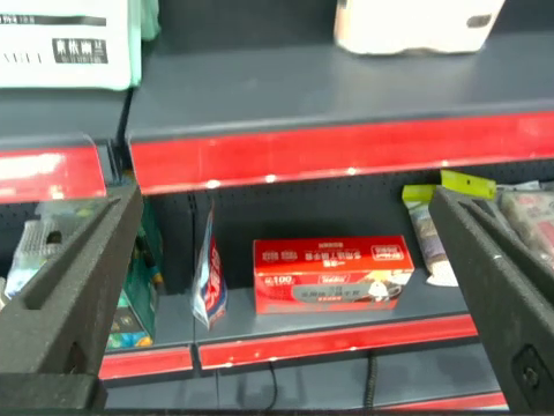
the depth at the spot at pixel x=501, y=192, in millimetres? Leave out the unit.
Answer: 804
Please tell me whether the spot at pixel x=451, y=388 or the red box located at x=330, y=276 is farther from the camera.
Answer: spot at pixel x=451, y=388
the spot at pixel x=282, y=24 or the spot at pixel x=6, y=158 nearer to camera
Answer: spot at pixel x=6, y=158
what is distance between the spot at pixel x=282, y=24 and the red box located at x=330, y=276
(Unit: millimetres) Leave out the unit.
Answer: 349
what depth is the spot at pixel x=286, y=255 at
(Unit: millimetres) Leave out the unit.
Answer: 578
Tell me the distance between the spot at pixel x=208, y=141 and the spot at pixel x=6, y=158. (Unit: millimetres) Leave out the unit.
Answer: 156
